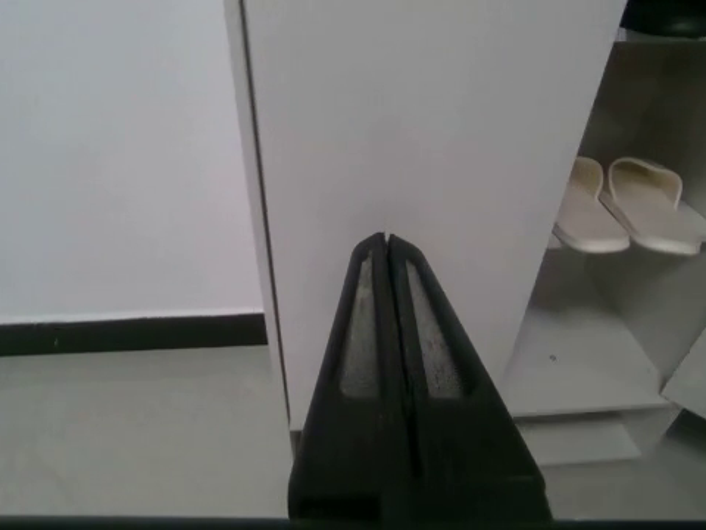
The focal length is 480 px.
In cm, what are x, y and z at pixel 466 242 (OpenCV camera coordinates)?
(9.8, -2.0, 41.7)

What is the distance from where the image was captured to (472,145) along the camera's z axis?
0.36 metres

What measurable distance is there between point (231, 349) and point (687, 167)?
2.353 feet

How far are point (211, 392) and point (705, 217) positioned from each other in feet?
2.37

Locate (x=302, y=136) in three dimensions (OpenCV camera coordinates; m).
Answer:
(-0.036, -0.090, 0.338)

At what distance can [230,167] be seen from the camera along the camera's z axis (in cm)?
65.1

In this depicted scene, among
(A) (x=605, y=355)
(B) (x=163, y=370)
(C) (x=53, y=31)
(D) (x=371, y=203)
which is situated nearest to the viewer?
(D) (x=371, y=203)

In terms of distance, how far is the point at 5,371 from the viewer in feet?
2.60

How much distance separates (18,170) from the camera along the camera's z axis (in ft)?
2.06

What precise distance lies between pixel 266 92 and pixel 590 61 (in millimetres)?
222

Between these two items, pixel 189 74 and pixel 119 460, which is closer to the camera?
pixel 189 74

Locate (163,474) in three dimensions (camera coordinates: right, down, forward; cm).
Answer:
(-26.9, 29.8, 67.4)

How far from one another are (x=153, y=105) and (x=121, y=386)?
45.8 cm

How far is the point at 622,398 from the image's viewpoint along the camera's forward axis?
0.62 metres

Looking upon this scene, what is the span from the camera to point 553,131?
364mm

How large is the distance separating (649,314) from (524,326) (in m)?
0.16

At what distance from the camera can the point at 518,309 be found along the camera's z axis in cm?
47.8

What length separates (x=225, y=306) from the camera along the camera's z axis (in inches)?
31.44

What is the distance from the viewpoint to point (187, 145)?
0.63 metres

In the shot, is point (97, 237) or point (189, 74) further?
point (97, 237)

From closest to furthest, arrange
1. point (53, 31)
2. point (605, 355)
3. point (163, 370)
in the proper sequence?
point (53, 31) < point (605, 355) < point (163, 370)

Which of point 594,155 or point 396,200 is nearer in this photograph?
point 396,200

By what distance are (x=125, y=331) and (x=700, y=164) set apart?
2.802 ft
